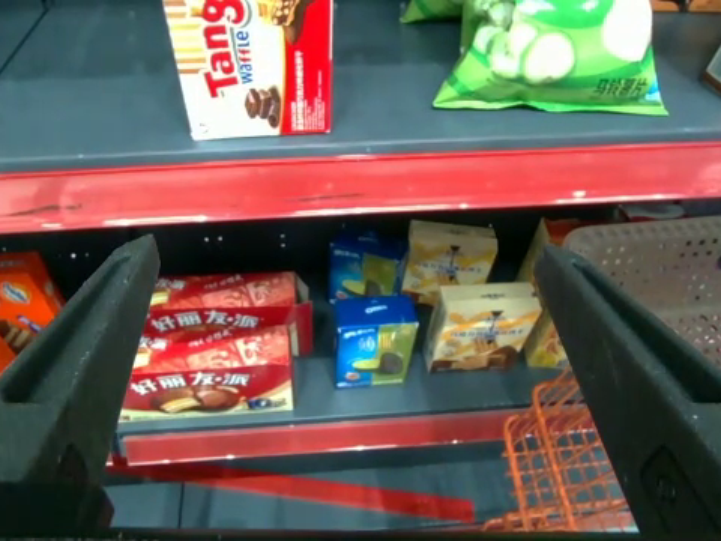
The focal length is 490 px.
Compare the green chip bag located at <544, 51> with point <44, 358>: which one is closer to the camera?
point <44, 358>
Compare point <493, 196> with point <609, 394>: which one is closer to the camera?
point <609, 394>
Compare point <514, 56> with point <156, 343>: which one is closer to the camera?
point <514, 56>
Estimate the camera's range to point <341, 203>. Measure in cm. A rough figure will do.
31
